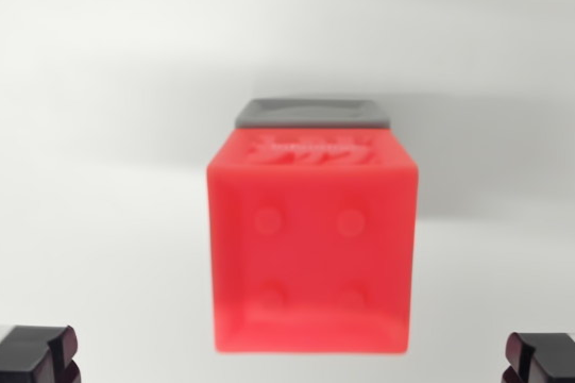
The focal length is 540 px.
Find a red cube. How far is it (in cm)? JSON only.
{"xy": [313, 179], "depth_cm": 13.8}
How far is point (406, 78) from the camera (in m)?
0.23
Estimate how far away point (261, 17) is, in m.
0.23
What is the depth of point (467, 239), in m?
0.25
